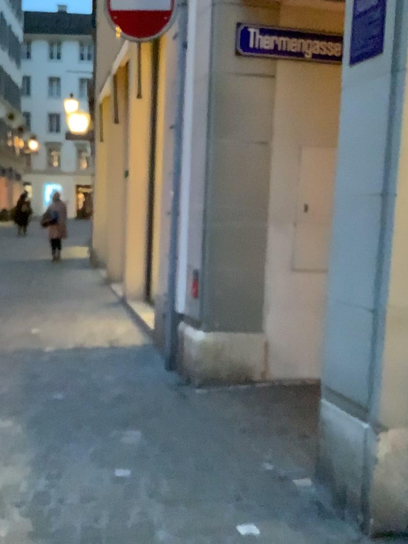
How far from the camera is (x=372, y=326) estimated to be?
301 centimetres

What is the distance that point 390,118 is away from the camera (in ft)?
9.49

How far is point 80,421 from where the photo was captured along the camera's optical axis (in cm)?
435

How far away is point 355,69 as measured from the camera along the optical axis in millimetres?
3073

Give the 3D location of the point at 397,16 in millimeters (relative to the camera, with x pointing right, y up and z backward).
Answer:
(704, 931, -2838)

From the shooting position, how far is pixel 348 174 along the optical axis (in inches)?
122

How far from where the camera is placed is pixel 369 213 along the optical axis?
10.1 ft

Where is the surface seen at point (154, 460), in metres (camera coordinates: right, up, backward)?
(-0.25, -0.94, -3.75)

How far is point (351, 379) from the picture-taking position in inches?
123

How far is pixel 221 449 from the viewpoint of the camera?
395cm

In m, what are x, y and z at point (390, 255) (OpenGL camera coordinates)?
(0.70, 0.06, -2.86)

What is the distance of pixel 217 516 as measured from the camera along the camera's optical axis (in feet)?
10.1
